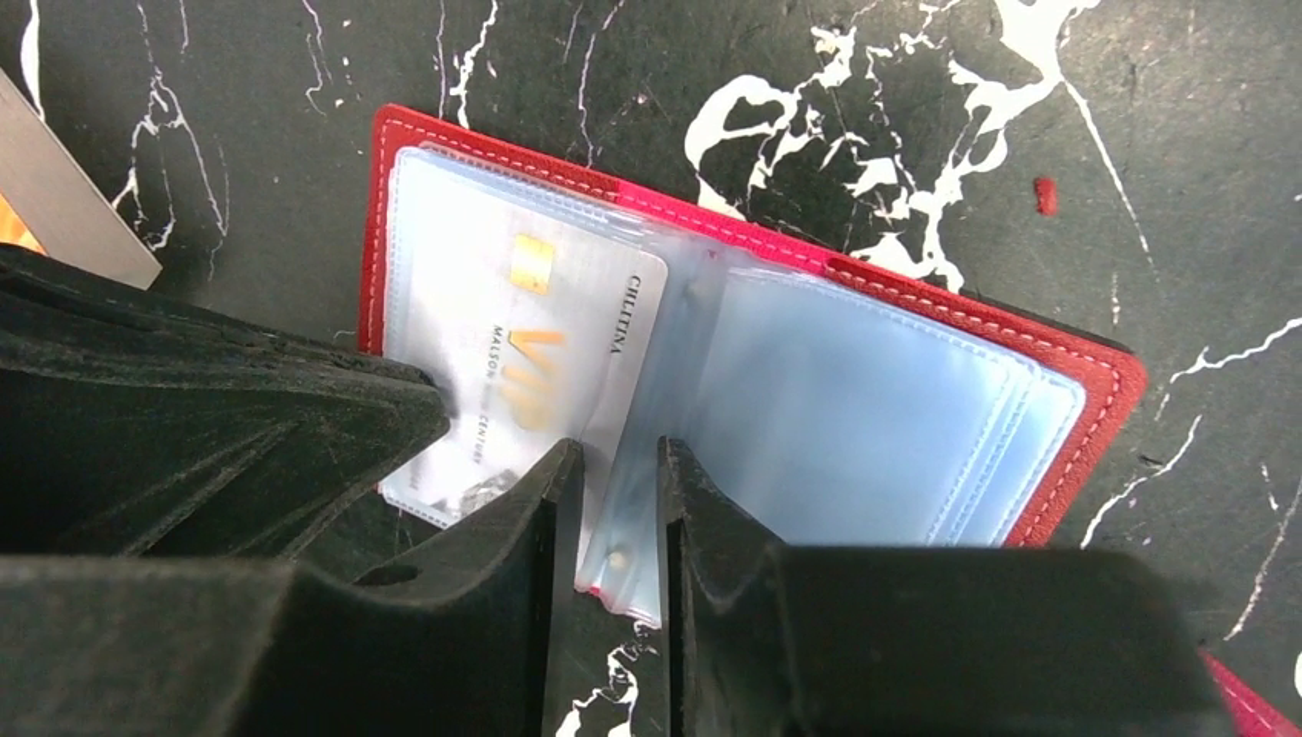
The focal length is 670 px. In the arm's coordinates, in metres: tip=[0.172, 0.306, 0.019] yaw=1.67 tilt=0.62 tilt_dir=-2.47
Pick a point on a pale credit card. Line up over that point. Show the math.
Pale credit card: at (522, 300)
Spot straight below the gripper: (617, 454)
Error right in the image ~ -0.020 m
Error up in the image ~ 0.034 m
Image right, in the arm's axes = (cos(yaw), sin(yaw)) = (cos(1.67), sin(1.67)) = (-0.099, 0.995)
Image up, in the arm's axes = (-sin(yaw), cos(yaw)) = (-0.995, -0.099)
Move = error right * image right + error up * image up = -0.020 * (-0.099, 0.995) + 0.034 * (-0.995, -0.099) = (-0.032, -0.023) m
Goal = tip + move = (0.172, 0.306) + (-0.032, -0.023) = (0.140, 0.283) m
Length of the move = sqrt((-0.032)**2 + (-0.023)**2) = 0.039 m
Already lined up (within 0.02 m)? 0.039 >= 0.02, so no
